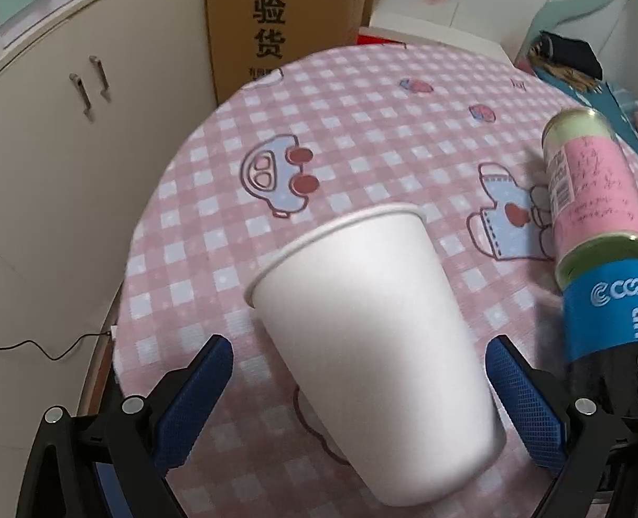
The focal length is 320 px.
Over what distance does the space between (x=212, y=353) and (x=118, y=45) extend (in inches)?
30.54

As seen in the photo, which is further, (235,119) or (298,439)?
(235,119)

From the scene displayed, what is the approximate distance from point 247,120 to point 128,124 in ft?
2.191

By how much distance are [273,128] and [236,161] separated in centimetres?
3.9

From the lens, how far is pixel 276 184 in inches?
7.30

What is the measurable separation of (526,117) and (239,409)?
0.335 m

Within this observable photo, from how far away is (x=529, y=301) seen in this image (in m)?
0.153

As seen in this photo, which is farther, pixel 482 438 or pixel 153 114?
pixel 153 114

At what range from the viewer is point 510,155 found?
0.214 metres

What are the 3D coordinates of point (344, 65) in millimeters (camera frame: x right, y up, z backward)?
(19, 181, -264)

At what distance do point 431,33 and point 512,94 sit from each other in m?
1.127

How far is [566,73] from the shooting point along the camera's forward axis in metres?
0.882

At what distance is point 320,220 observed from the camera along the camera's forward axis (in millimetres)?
174

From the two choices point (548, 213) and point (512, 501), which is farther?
point (548, 213)

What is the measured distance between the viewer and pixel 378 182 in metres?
0.190

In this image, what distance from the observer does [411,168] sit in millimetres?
198

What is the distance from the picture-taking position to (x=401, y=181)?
0.191 m

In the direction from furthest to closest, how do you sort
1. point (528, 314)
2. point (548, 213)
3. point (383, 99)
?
1. point (383, 99)
2. point (548, 213)
3. point (528, 314)

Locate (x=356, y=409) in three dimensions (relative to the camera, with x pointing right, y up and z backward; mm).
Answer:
(10, -43, -85)

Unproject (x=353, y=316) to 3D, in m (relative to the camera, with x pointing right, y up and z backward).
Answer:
(0.009, -0.015, -0.084)

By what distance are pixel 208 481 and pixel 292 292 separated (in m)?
0.096

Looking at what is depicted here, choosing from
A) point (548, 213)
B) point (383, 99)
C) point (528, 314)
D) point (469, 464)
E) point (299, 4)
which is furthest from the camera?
point (299, 4)

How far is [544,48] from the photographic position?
35.27 inches
